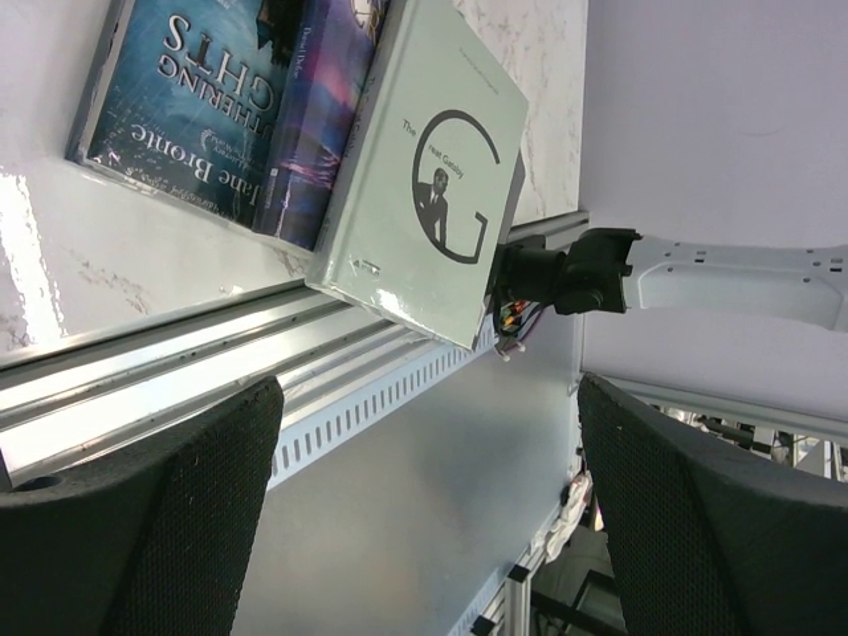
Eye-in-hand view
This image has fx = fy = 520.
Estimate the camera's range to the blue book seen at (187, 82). 256 millimeters.
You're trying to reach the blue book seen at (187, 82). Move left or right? Left.
